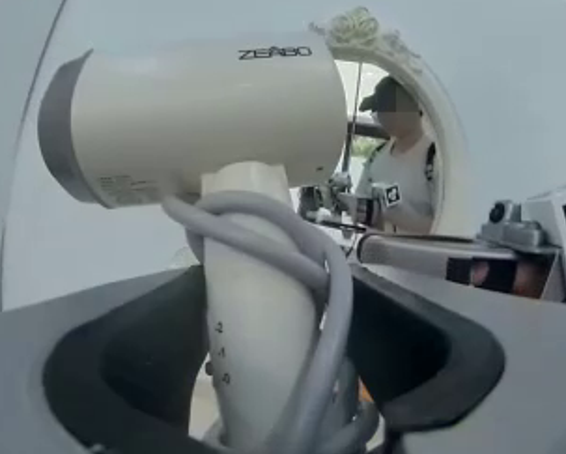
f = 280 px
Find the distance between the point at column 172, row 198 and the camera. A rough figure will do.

About 10 centimeters

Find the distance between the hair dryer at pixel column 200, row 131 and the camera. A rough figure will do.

About 9 centimeters

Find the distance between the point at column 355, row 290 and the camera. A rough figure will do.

About 9 centimeters

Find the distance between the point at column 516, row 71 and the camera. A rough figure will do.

About 49 centimeters

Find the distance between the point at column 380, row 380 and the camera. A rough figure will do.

About 9 centimeters

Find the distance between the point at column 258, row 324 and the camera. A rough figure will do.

About 9 centimeters

